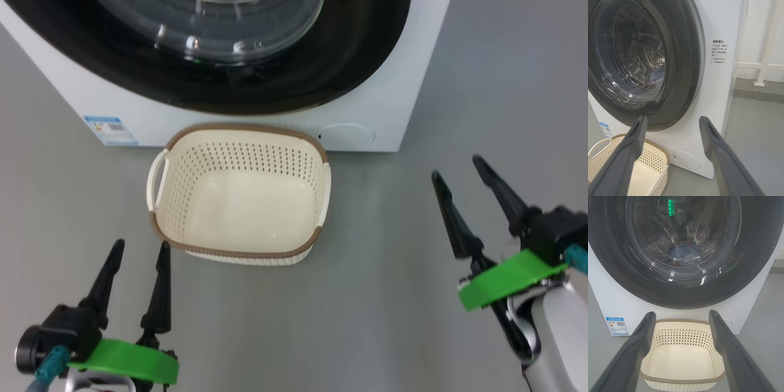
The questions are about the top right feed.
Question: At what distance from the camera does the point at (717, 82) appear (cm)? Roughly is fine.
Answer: 31 cm

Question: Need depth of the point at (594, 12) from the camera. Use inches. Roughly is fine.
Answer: 13 in

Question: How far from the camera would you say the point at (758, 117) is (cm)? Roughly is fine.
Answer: 87 cm

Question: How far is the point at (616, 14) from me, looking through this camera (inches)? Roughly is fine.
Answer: 15 in

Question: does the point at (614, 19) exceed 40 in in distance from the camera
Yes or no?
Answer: no

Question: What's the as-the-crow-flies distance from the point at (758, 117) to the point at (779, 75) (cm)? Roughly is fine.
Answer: 42 cm

